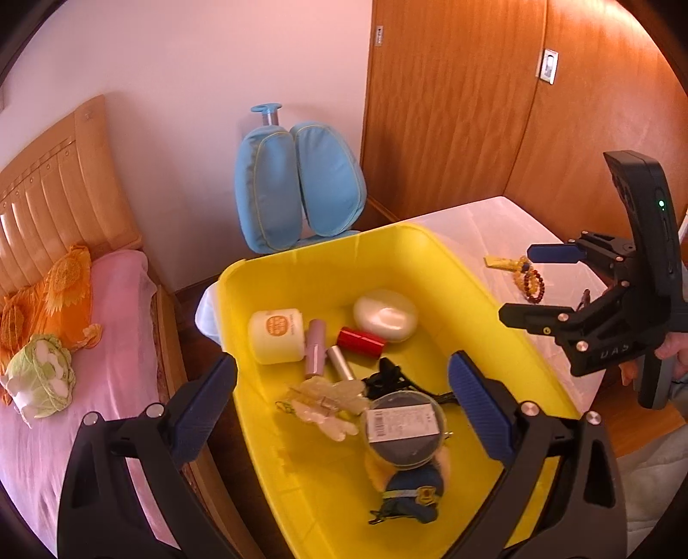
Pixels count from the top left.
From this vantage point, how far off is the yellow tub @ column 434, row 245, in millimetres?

274 millimetres

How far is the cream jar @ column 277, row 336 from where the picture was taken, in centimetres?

25.5 centimetres

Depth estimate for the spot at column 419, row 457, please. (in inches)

6.9 inches

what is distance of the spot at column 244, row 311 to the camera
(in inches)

10.2 inches

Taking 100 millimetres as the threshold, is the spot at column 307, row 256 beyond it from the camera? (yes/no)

yes

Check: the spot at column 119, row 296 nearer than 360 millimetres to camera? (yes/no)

no

